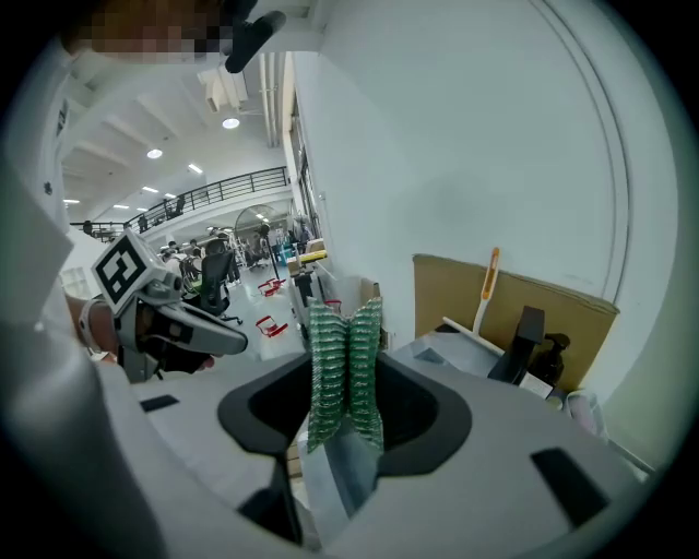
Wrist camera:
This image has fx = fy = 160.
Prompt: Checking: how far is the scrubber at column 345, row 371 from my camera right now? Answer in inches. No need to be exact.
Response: Roughly 3 inches from the viewpoint.

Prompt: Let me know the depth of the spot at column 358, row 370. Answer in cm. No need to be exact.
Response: It's roughly 9 centimetres from the lens.

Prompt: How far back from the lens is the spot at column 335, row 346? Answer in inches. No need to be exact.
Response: The camera is 4 inches from the spot at column 335, row 346.

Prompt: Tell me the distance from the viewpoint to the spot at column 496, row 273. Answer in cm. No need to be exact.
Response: It's about 32 centimetres away.

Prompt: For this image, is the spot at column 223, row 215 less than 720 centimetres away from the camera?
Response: Yep

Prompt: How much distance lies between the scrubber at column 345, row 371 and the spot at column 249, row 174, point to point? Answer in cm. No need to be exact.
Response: It comes to 536 centimetres.

